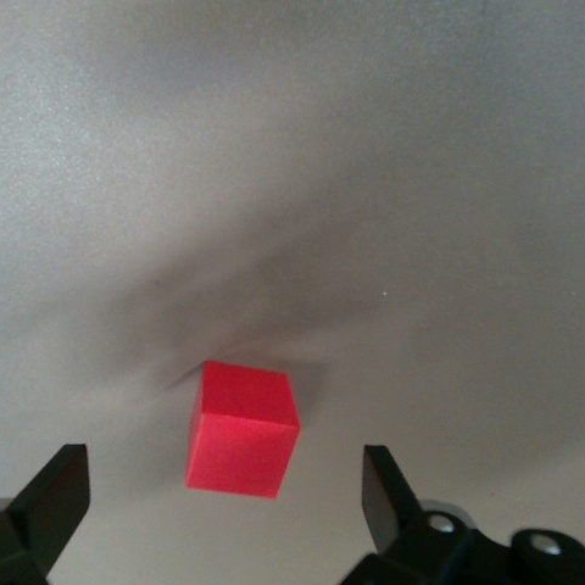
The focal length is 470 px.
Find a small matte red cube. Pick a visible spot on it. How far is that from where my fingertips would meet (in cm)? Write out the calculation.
Where the fingertips would meet: pixel (226, 476), depth ≈ 16.4 cm
Small matte red cube: pixel (245, 425), depth ≈ 16.3 cm
Ahead = object depth − fingertip depth = 16.3 − 16.4 = -0.1 cm
Right of the fingertips ≈ 0.7 cm
Down from the fingertips ≈ -1.8 cm
Distance = √(ahead² + right² + down²) = √((-0.1)² + 0.7² + (-1.8)²) = 1.9 cm
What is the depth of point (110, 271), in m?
0.172
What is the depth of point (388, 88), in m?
0.152
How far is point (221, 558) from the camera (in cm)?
23.4
